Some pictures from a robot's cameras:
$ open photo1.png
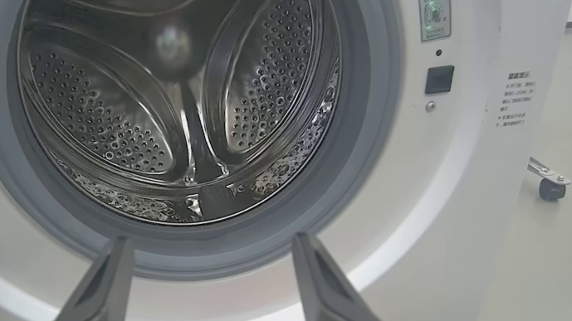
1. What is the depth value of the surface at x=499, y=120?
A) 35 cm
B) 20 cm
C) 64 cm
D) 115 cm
A
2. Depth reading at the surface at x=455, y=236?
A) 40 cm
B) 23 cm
A
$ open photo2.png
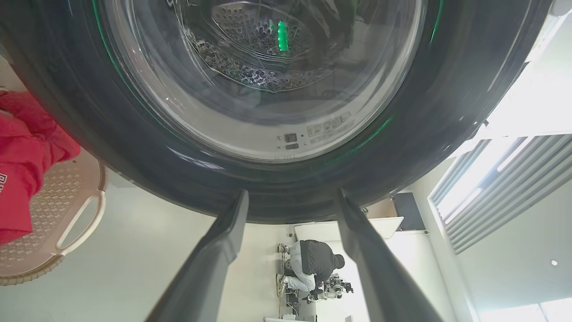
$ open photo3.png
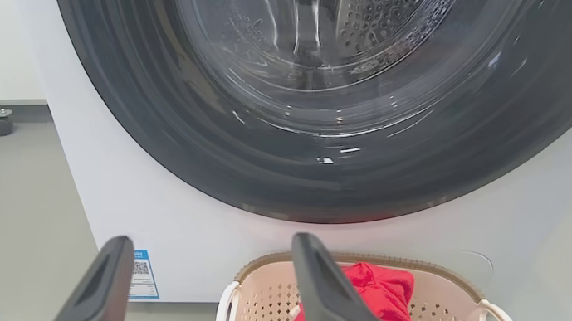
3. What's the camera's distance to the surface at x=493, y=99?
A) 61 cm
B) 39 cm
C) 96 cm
B
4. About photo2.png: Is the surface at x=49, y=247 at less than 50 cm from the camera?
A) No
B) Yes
B
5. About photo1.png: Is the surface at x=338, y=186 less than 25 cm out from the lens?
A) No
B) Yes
A
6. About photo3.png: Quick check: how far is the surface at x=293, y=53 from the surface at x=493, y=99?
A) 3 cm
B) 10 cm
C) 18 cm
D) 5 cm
C
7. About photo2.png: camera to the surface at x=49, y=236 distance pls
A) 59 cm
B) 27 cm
B
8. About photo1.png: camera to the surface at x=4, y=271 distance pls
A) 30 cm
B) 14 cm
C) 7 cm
A
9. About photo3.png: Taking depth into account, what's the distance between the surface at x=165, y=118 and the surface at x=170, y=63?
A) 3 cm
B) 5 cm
B
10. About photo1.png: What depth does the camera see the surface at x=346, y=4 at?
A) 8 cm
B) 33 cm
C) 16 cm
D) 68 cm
B
